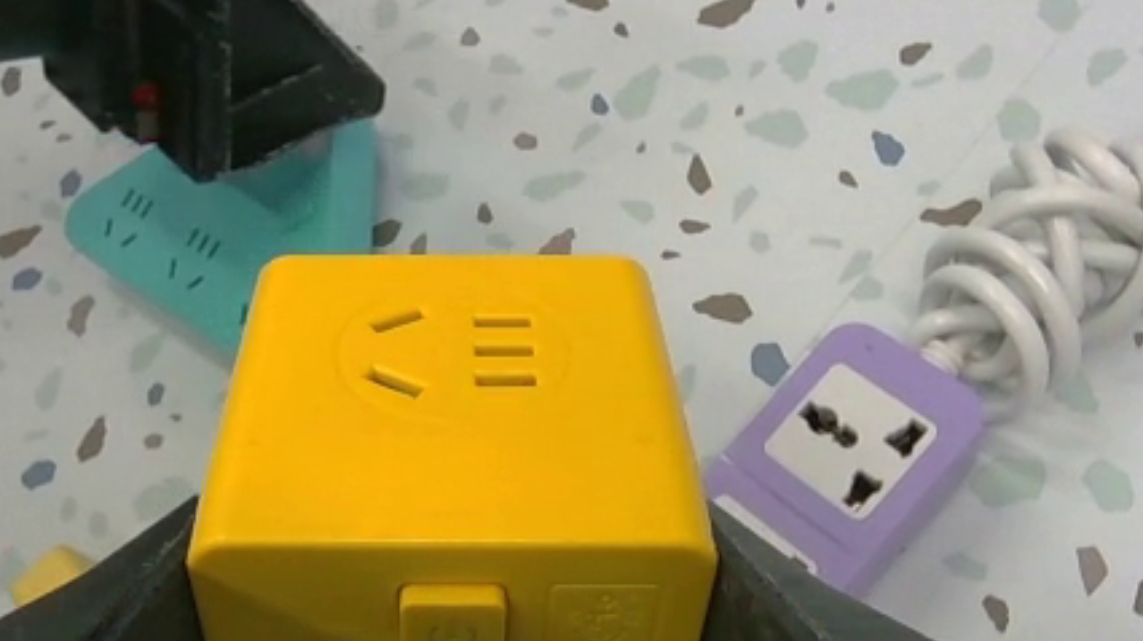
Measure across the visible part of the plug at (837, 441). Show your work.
True size ≈ 5.3 cm
Edges: (775, 389), (929, 518)
Size in pixels = √((929 − 775)² + (518 − 389)²) = 201 px
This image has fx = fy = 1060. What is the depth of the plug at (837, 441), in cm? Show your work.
Depth = focal length × true size / size in pixels = 1060 × 5.3 / 201 = 28.0 cm
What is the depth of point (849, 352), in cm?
29.5
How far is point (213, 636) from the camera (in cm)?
12.0
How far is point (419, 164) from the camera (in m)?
0.426
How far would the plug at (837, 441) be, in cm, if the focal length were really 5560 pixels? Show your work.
Depth = focal length × true size / size in pixels = 5560 × 5.3 / 201 = 146.6 cm
